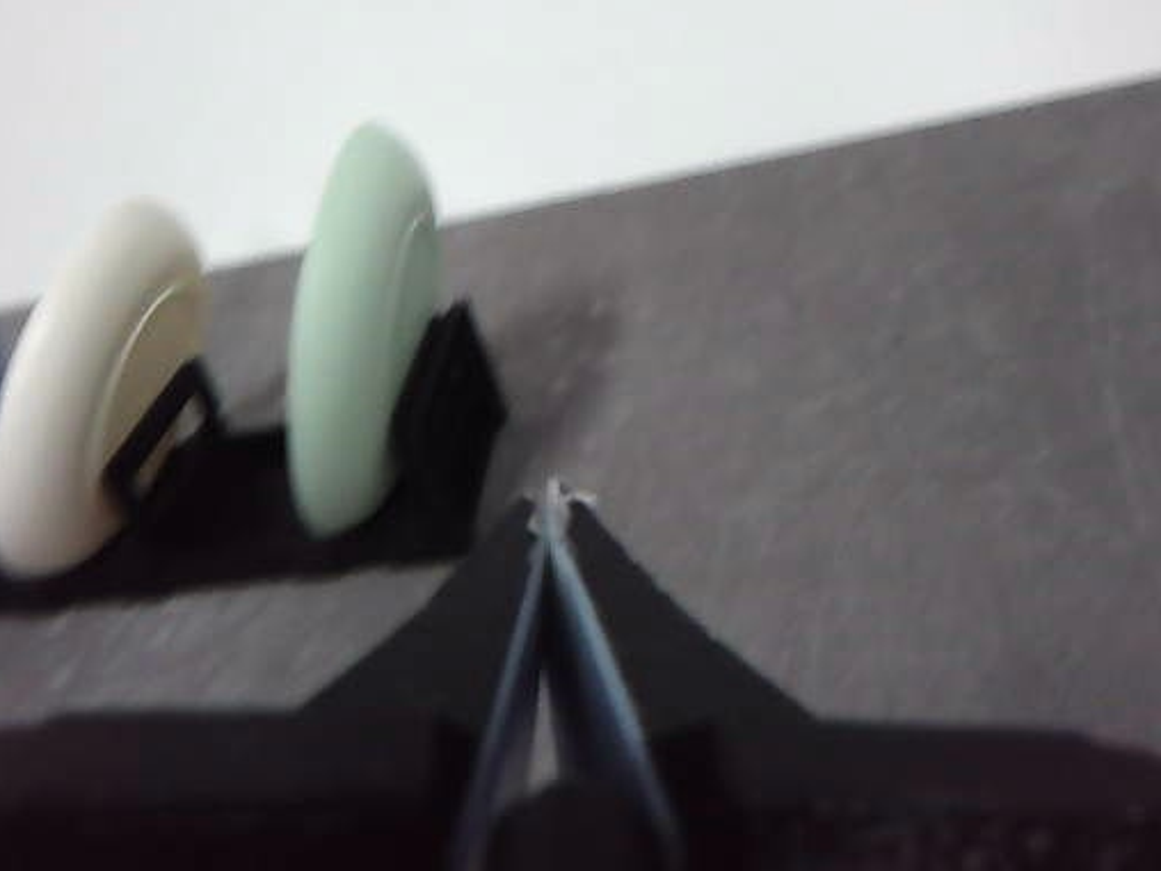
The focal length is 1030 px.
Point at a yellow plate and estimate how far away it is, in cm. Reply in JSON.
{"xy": [81, 387], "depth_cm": 44.3}
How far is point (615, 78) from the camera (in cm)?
76.0
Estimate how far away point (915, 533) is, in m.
0.424
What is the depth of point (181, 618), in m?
0.502
